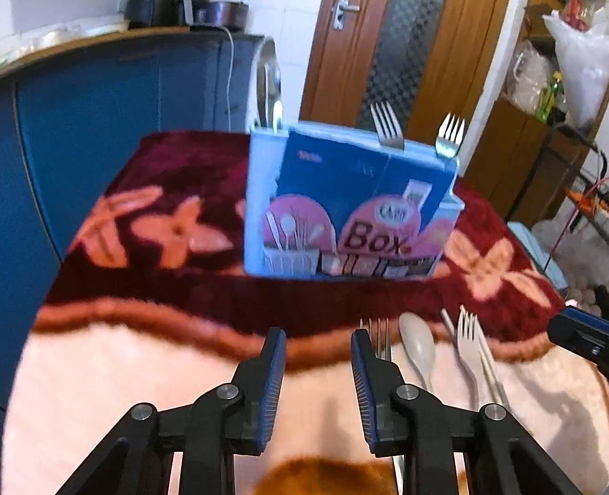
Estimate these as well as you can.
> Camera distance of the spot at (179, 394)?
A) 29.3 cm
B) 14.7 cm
B
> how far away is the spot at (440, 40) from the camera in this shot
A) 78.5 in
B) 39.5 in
B
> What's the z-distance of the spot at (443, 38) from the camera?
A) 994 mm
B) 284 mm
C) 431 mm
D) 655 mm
A
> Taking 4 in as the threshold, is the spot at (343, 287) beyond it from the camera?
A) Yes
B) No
A
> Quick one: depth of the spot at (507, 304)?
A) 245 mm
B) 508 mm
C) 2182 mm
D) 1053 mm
A
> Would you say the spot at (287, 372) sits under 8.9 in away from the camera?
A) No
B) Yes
B
